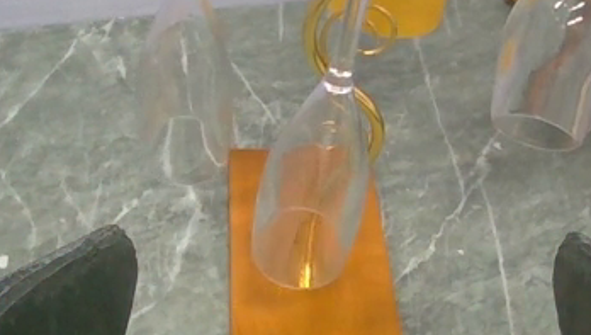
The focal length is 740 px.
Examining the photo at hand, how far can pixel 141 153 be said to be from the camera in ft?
2.083

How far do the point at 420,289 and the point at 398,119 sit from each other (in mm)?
191

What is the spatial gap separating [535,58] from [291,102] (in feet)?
1.075

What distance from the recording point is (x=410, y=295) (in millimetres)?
565

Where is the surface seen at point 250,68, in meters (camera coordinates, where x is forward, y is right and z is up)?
(0.725, -0.041, 0.097)

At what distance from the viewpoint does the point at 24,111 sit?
2.148ft

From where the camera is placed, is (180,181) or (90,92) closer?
(180,181)

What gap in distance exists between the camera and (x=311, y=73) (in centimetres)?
73.1

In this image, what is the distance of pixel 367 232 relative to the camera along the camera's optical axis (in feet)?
1.892

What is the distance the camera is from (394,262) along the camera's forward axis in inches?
23.04

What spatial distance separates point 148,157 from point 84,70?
0.124 metres

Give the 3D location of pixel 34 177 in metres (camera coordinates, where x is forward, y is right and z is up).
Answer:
(0.606, -0.204, -0.008)

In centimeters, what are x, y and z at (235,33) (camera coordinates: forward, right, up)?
(76.1, -5.9, 13.8)

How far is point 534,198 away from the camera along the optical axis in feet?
2.122

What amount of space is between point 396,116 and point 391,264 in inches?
6.89

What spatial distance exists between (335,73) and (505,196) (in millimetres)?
381

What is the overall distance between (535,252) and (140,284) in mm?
321

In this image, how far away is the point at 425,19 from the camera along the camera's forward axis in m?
0.491

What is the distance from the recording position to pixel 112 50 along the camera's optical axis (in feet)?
2.362
